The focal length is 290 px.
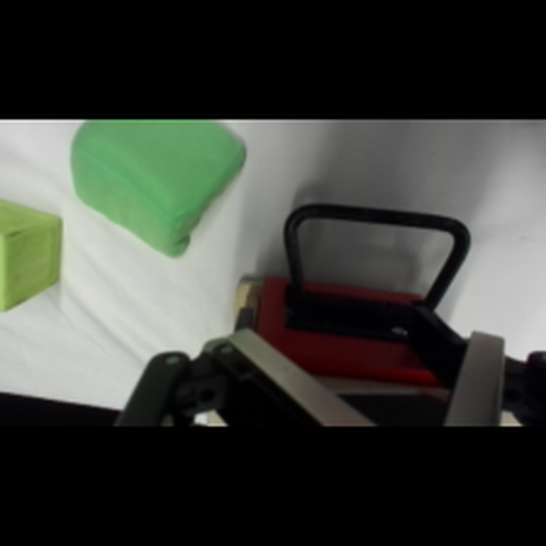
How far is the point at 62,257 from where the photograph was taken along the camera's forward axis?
0.777ft

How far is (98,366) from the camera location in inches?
10.71

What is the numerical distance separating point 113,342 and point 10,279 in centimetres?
9.4

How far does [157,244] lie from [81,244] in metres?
0.076

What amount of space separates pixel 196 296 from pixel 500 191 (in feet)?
0.787

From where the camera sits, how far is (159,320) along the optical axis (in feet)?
0.831

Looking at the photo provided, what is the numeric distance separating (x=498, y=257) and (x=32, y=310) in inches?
15.08

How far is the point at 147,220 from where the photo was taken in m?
0.187

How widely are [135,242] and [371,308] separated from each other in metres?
0.182

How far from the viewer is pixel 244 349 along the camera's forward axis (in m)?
0.103

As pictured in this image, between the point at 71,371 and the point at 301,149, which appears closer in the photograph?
the point at 301,149

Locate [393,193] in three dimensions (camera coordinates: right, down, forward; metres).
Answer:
(0.086, -0.060, 0.212)

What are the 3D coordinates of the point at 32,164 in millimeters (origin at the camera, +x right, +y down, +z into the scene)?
(-176, -82, 215)

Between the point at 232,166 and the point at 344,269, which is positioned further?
the point at 344,269

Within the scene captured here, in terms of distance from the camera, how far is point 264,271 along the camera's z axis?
0.771 ft

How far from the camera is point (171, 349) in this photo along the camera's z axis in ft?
0.860

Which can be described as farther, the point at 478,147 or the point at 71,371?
the point at 71,371

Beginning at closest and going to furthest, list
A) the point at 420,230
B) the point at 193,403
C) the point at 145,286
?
the point at 193,403, the point at 420,230, the point at 145,286

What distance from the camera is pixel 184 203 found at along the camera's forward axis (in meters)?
0.176

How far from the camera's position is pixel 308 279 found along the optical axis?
234 millimetres

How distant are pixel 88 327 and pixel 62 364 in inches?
2.05

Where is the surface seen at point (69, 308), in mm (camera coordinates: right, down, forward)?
(-175, 27, 253)

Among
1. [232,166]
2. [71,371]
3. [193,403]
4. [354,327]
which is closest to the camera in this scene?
[193,403]
